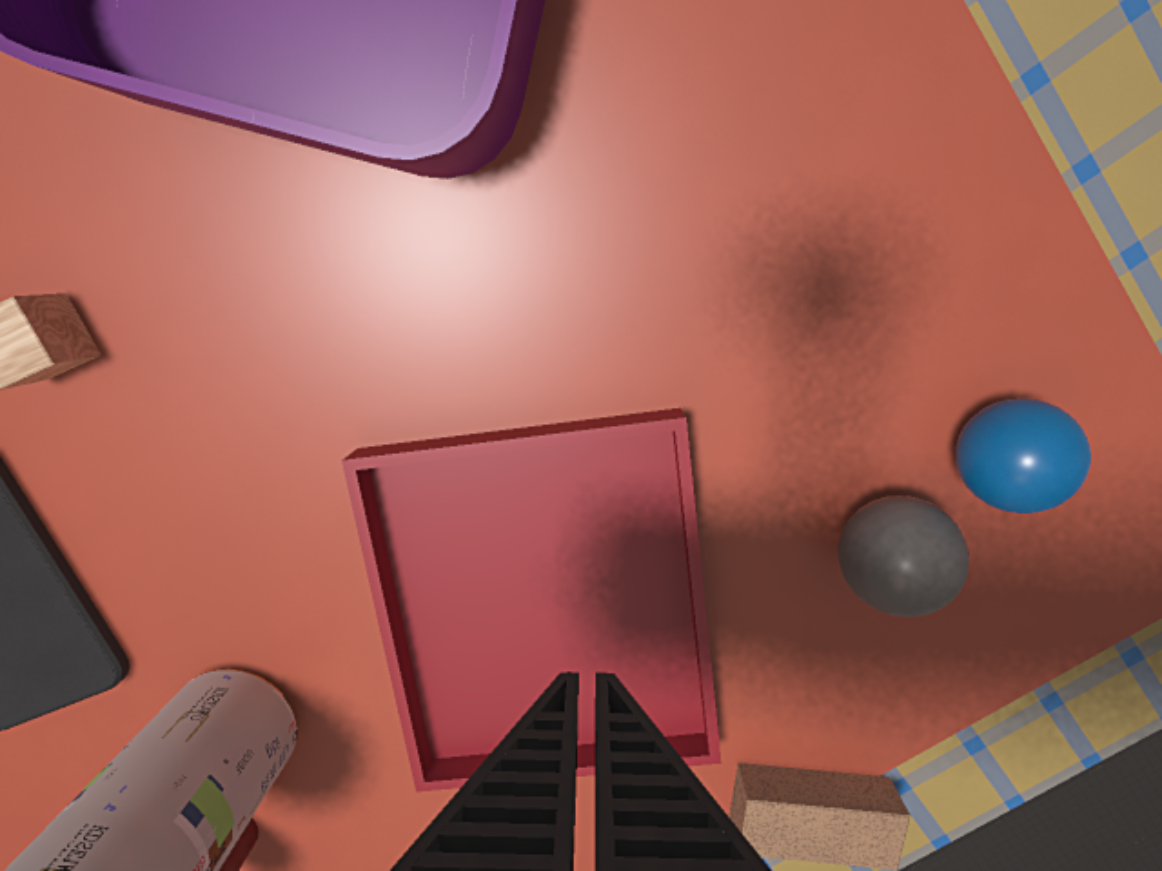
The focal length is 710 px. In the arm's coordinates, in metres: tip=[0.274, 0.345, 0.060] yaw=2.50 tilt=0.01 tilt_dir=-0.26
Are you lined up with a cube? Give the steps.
Cube: at (40, 338)
Spot straight below the gripper: (592, 539)
Gap right in the image: about -0.189 m
Gap up in the image: about 0.077 m
Image right, in the arm's axes = (cos(yaw), sin(yaw)) = (cos(2.50), sin(2.50)) = (-0.801, 0.598)
Image up, in the arm's axes = (-sin(yaw), cos(yaw)) = (-0.598, -0.801)
Move = gap right * image right + gap up * image up = -0.189 * (-0.801, 0.598) + 0.077 * (-0.598, -0.801) = (0.105, -0.175) m
Target = tip + move = (0.274, 0.345) + (0.105, -0.175) = (0.379, 0.170) m
Length of the move = sqrt(0.105^2 + (-0.175)^2) = 0.204 m
Lined up (within 0.02 m)? 0.204 >= 0.02, so no
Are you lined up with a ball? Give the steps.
Ball: at (903, 556)
Spot straight below the gripper: (592, 539)
Gap right in the image: about 0.103 m
Gap up in the image: about 0.012 m, after correcting for the viewing angle (in raw pixels, the point is below the landing spot)
Image right, in the arm's axes = (cos(yaw), sin(yaw)) = (cos(2.50), sin(2.50)) = (-0.801, 0.598)
Image up, in the arm's axes = (-sin(yaw), cos(yaw)) = (-0.598, -0.801)
Move = gap right * image right + gap up * image up = 0.103 * (-0.801, 0.598) + 0.012 * (-0.598, -0.801) = (-0.090, 0.052) m
Target = tip + move = (0.274, 0.345) + (-0.090, 0.052) = (0.184, 0.397) m
Length of the move = sqrt((-0.090)^2 + 0.052^2) = 0.104 m
Lined up (within 0.02 m)? 0.104 >= 0.02, so no
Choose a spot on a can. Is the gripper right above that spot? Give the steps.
Can: at (177, 784)
Spot straight below the gripper: (592, 539)
Gap right in the image: about -0.135 m
Gap up in the image: about -0.065 m
Image right, in the arm's axes = (cos(yaw), sin(yaw)) = (cos(2.50), sin(2.50)) = (-0.801, 0.598)
Image up, in the arm's axes = (-sin(yaw), cos(yaw)) = (-0.598, -0.801)
Move = gap right * image right + gap up * image up = -0.135 * (-0.801, 0.598) + (-0.065) * (-0.598, -0.801) = (0.147, -0.029) m
Target = tip + move = (0.274, 0.345) + (0.147, -0.029) = (0.421, 0.316) m
Length of the move = sqrt(0.147^2 + (-0.029)^2) = 0.150 m
Lined up (within 0.02 m)? 0.150 >= 0.02, so no
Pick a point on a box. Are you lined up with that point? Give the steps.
Box: at (819, 815)
Spot straight below the gripper: (592, 539)
Gap right in the image: about 0.092 m
Gap up in the image: about -0.106 m
Image right, in the arm's axes = (cos(yaw), sin(yaw)) = (cos(2.50), sin(2.50)) = (-0.801, 0.598)
Image up, in the arm's axes = (-sin(yaw), cos(yaw)) = (-0.598, -0.801)
Move = gap right * image right + gap up * image up = 0.092 * (-0.801, 0.598) + (-0.106) * (-0.598, -0.801) = (-0.010, 0.140) m
Target = tip + move = (0.274, 0.345) + (-0.010, 0.140) = (0.264, 0.485) m
Length of the move = sqrt((-0.010)^2 + 0.140^2) = 0.140 m
Lined up (within 0.02 m)? 0.140 >= 0.02, so no
